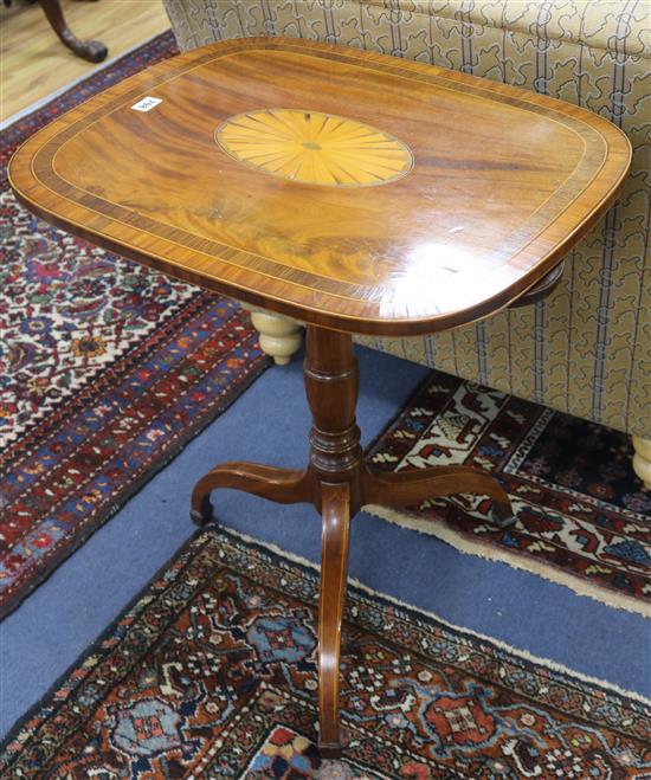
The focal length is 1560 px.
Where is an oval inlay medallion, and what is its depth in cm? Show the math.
Location: (315, 147)
Opposite edges: (216, 133), (412, 163)
Size in the image = √((412 − 216)² + (163 − 133)²) = 198 px
Real size ≈ 22.8 cm
Distance = focal length × real size ÷ size in the image = 1560 × 22.8 ÷ 198 = 179.6 cm
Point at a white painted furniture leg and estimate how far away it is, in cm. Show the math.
Location: (277, 335)
Opposite edges: (256, 311), (292, 354)
Size in the image = √((292 − 256)² + (354 − 311)²) = 56 px
Real size ≈ 8.9 cm
Distance = focal length × real size ÷ size in the image = 1560 × 8.9 ÷ 56 = 247.9 cm
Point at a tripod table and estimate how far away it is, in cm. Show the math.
Location: (329, 227)
Opposite edges: (98, 97), (519, 304)
Size in the image = √((519 − 98)² + (304 − 97)²) = 469 px
Real size ≈ 52.7 cm
Distance = focal length × real size ÷ size in the image = 1560 × 52.7 ÷ 469 = 175.3 cm
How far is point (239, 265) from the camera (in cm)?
162.3
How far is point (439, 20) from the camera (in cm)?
193.1
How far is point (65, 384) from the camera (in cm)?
253.7
